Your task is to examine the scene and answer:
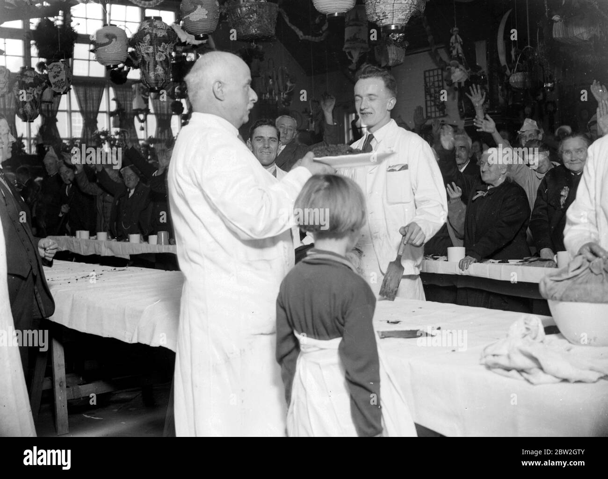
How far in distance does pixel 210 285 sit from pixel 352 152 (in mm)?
833

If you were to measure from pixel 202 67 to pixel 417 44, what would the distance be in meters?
9.52

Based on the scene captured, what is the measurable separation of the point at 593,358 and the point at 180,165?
137cm

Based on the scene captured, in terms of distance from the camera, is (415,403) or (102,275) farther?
(102,275)

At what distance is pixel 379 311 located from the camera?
104 inches

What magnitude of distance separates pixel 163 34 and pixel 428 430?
15.7 ft

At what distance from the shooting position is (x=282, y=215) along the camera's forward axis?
6.87 feet

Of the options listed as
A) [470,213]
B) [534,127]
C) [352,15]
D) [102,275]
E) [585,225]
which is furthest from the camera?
[352,15]

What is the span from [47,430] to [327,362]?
272 centimetres

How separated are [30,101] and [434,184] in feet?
19.8

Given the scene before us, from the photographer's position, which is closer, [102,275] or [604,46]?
[102,275]

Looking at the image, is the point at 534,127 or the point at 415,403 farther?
the point at 534,127

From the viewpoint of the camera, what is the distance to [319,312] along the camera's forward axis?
1.80m

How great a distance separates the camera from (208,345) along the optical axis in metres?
2.20

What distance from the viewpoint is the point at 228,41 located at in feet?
44.9

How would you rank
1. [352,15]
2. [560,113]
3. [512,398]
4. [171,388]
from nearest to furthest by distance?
[512,398], [171,388], [560,113], [352,15]

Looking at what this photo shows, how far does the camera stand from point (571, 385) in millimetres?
1619

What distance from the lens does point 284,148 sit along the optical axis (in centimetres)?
657

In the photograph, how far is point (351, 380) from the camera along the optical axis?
1732 millimetres

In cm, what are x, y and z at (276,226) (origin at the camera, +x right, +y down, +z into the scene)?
(-9, -4, 210)

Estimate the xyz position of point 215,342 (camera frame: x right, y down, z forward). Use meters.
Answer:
(-0.29, 0.34, 2.20)

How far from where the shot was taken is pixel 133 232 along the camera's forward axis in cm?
817

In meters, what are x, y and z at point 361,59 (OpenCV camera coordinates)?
(0.97, -3.06, 11.24)
